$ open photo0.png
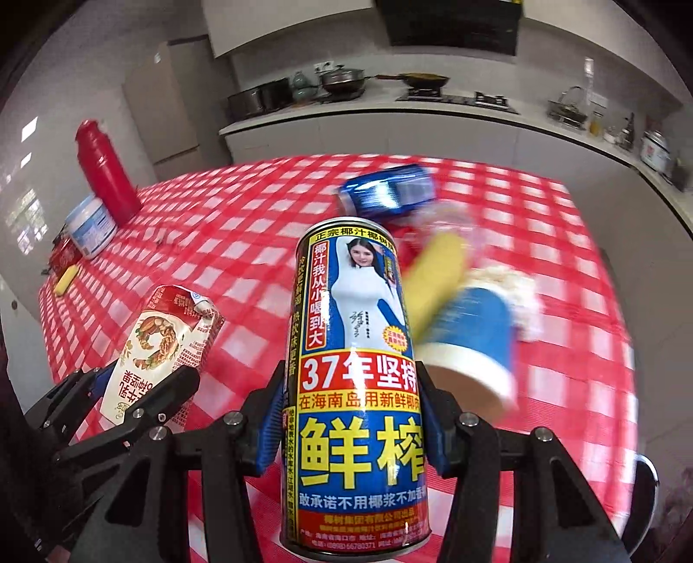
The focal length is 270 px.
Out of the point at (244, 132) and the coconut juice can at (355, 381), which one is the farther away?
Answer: point at (244, 132)
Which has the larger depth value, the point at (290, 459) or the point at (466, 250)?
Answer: point at (466, 250)
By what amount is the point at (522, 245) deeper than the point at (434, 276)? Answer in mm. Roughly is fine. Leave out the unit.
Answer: 89
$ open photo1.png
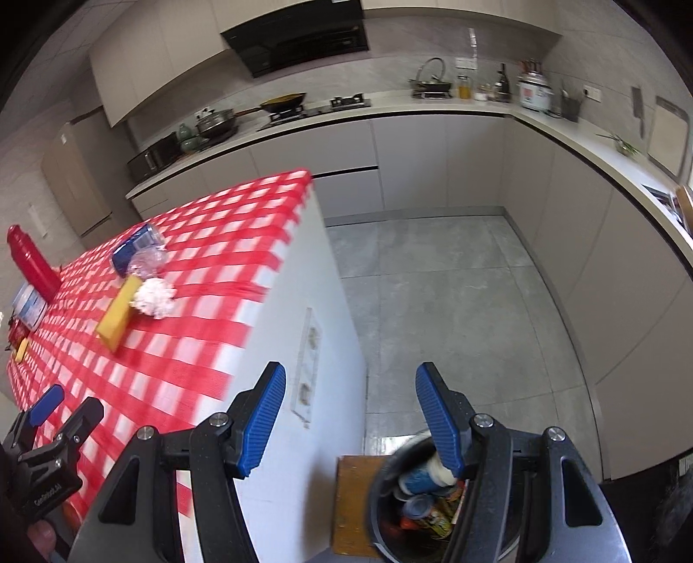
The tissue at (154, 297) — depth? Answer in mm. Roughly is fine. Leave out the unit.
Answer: 279
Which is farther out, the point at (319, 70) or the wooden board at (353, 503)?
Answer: point at (319, 70)
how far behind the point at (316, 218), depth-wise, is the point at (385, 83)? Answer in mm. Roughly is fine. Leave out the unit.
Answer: 938
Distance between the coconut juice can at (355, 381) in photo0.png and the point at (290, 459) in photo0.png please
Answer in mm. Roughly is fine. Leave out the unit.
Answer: 34
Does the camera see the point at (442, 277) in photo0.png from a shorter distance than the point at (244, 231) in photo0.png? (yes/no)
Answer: Yes
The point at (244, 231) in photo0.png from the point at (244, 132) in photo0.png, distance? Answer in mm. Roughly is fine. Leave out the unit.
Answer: 1870
